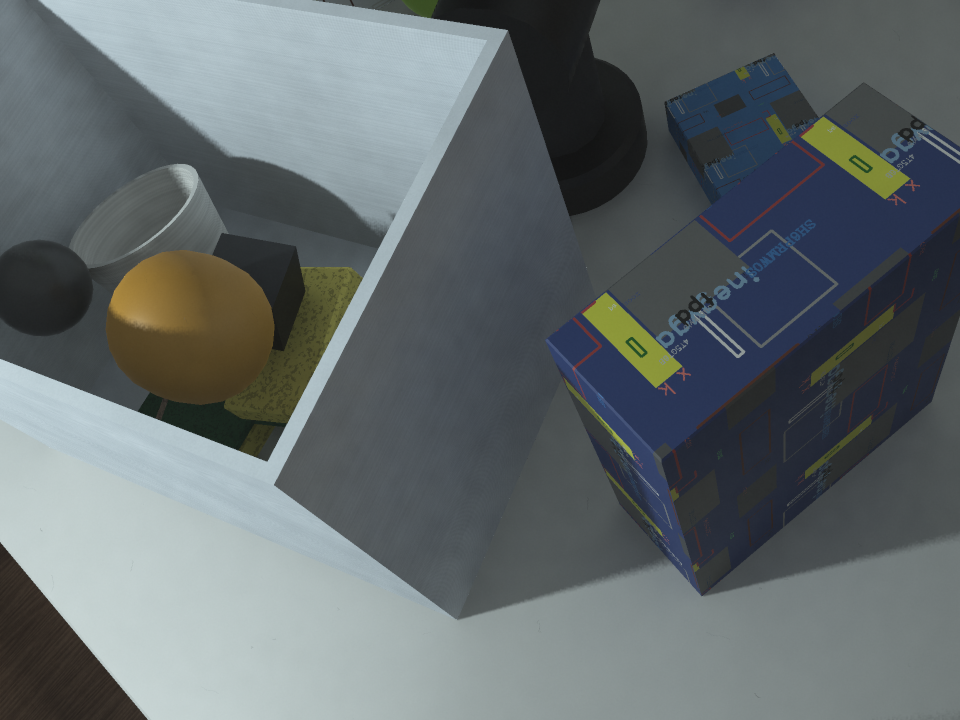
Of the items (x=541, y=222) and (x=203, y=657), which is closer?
(x=541, y=222)

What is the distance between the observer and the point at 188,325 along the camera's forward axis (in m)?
0.43

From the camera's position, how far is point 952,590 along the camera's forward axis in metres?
0.47

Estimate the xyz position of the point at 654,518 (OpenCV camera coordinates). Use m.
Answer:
(0.077, 0.070, 0.445)

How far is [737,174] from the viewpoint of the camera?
0.56 meters

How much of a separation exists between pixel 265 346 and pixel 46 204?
21.0 cm

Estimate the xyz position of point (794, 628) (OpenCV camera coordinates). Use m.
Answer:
(0.151, 0.129, 0.481)

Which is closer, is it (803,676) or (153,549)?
(803,676)

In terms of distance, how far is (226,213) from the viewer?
2.260 feet

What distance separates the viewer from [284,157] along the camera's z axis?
577 millimetres

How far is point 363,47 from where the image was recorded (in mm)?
440

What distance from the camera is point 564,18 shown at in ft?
1.61

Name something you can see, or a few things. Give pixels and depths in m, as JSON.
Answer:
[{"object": "ball", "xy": [43, 288], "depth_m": 0.503}]

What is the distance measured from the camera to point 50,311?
1.668 ft

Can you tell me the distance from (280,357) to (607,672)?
0.24m

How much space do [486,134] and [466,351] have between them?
0.10 m

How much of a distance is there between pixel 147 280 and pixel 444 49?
164 millimetres

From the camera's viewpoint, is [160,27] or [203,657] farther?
[203,657]
